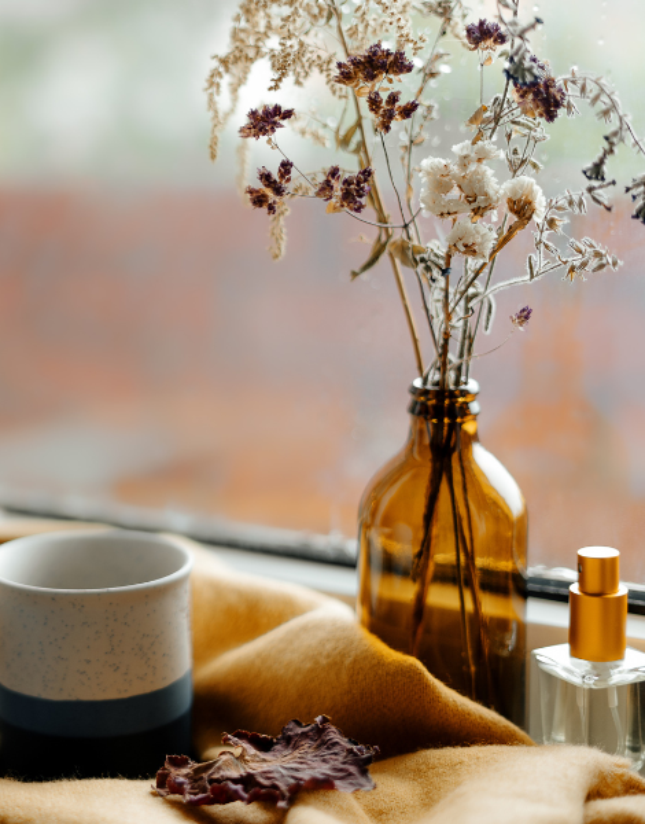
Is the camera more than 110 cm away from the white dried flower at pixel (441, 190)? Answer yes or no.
no

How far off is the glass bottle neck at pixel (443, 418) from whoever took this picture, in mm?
558 mm

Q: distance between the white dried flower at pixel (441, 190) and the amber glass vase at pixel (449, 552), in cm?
16.0 cm

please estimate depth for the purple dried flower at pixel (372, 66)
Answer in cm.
50.3 cm

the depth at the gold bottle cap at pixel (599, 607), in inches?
21.2 in

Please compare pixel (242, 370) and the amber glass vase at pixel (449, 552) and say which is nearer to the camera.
the amber glass vase at pixel (449, 552)

